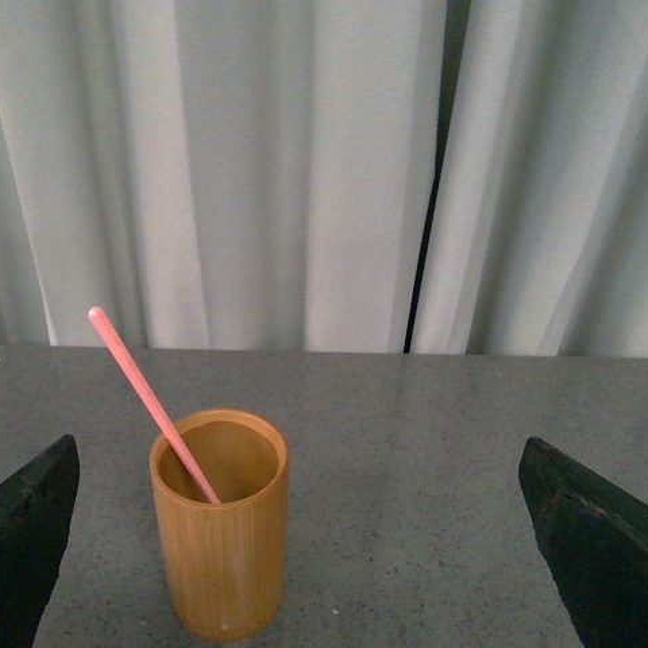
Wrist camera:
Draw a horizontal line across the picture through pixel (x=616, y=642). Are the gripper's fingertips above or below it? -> Above.
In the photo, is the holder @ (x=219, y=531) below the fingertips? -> Yes.
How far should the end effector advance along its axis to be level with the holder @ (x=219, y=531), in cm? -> 11.9cm.
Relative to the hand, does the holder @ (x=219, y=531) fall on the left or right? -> Left.
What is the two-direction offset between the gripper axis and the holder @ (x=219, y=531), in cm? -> Left by 2.2cm, down by 16.6cm.
